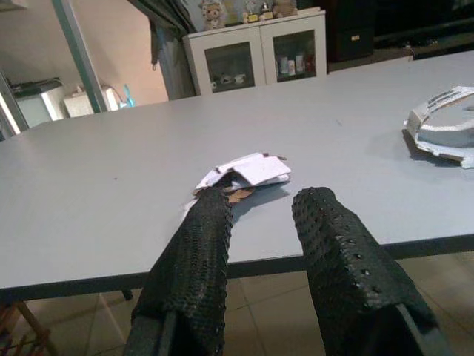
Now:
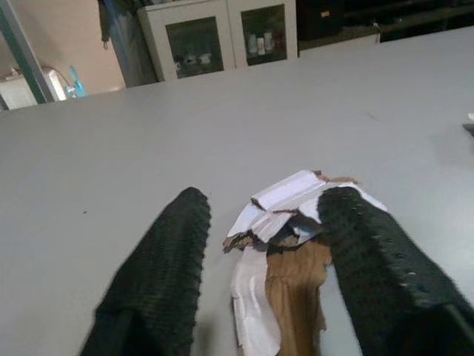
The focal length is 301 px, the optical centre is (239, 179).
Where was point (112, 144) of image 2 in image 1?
[141, 141]
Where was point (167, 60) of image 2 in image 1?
[204, 79]
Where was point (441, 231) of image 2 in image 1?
hidden
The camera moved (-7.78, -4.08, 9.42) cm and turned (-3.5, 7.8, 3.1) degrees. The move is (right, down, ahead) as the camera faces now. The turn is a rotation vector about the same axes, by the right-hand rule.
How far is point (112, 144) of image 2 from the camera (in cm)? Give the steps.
Same point in image 1: (141, 141)
Lens distortion: small
Corrected for the turn = (141, 141) rotated by (3.5, -7.8, -3.1) degrees = (89, 126)
Disparity in x = 89 - 112 = -23 px
Pixels from centre = 89 - 239 = -150 px
Depth = (focal length · move right - pixels from centre · move ahead) / disparity = (301 · (-7.78) - (-150) · 9.42) / (-23) = (-2341.78 - (-1413)) / (-23) = -928.78 / (-23) = 40.4 cm
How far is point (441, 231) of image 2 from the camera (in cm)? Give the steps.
Same point in image 1: hidden, so can't triangulate
Depth ≈ 19.4 cm
